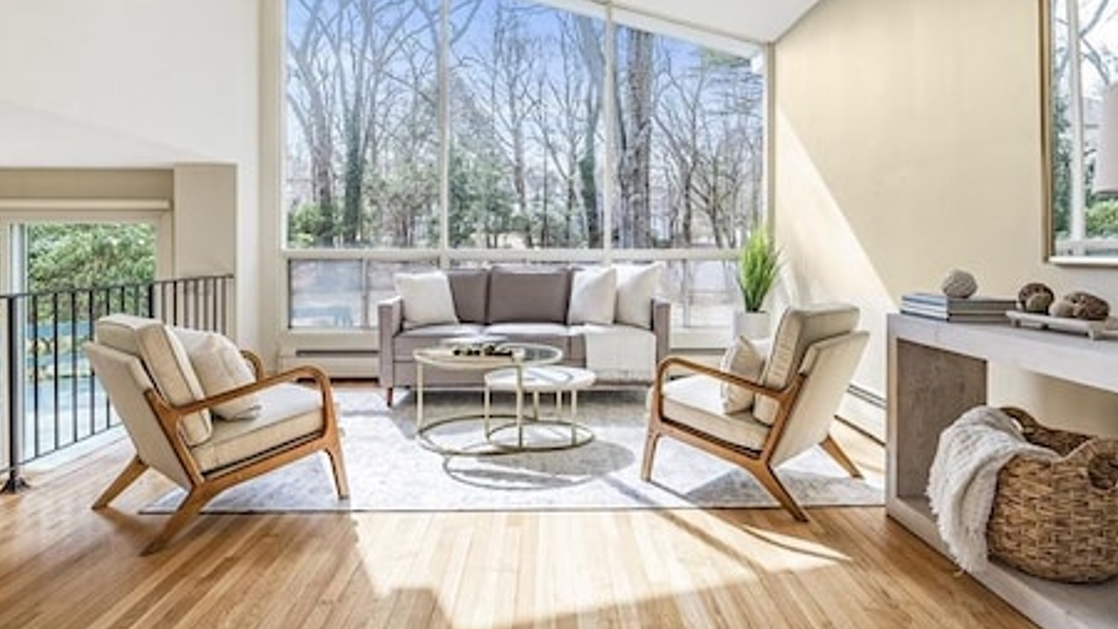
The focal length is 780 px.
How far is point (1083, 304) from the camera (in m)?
2.334
